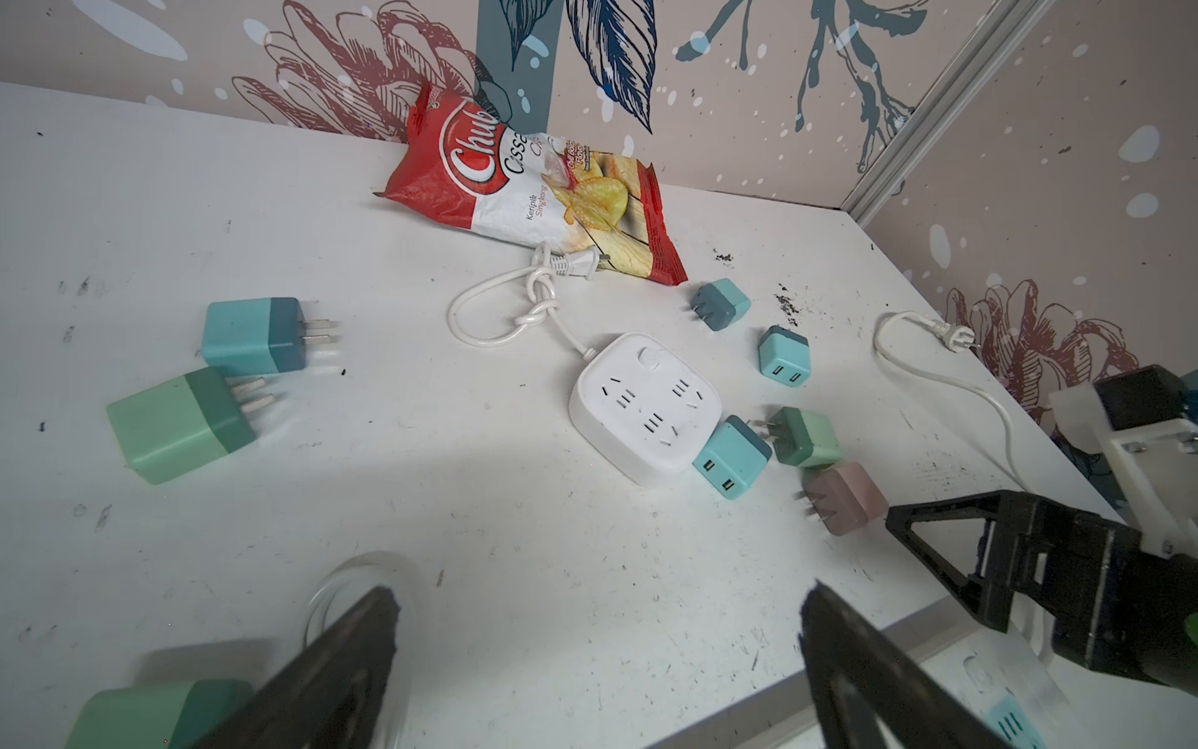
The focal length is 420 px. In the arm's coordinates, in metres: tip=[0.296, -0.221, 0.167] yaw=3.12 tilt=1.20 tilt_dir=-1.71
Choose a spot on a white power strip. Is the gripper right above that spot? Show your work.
White power strip: pixel (646, 407)
Where the gripper would land: (496, 692)
Error right in the picture ≈ 0.079 m
Error up in the picture ≈ 0.154 m
Picture right, in the arm's axes = (cos(yaw), sin(yaw)) = (cos(3.12), sin(3.12)) = (-1.000, 0.022)
Picture up, in the arm's axes = (-sin(yaw), cos(yaw)) = (-0.022, -1.000)
Move = error right × picture right + error up × picture up = 0.079 × (-1.000, 0.022) + 0.154 × (-0.022, -1.000) = (-0.082, -0.152) m
Goal = tip + move = (0.296, -0.221) + (-0.082, -0.152) = (0.214, -0.373) m
Length of the move = √((-0.082)² + (-0.152)²) = 0.173 m
Lined up (within 0.02 m)? 0.173 ≥ 0.02, so no
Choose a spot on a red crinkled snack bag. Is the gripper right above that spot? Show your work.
Red crinkled snack bag: pixel (509, 185)
Where the gripper would land: (496, 692)
Error right in the picture ≈ -0.046 m (as if seen from straight overhead; perspective puts the point's pixel right of the landing spot)
Error up in the picture ≈ 0.334 m
Picture right, in the arm's axes = (cos(yaw), sin(yaw)) = (cos(3.12), sin(3.12)) = (-1.000, 0.022)
Picture up, in the arm's axes = (-sin(yaw), cos(yaw)) = (-0.022, -1.000)
Move = error right × picture right + error up × picture up = -0.046 × (-1.000, 0.022) + 0.334 × (-0.022, -1.000) = (0.039, -0.335) m
Goal = tip + move = (0.296, -0.221) + (0.039, -0.335) = (0.335, -0.556) m
Length of the move = √(0.039² + (-0.335)²) = 0.337 m
Lined up (within 0.02 m)? 0.337 ≥ 0.02, so no
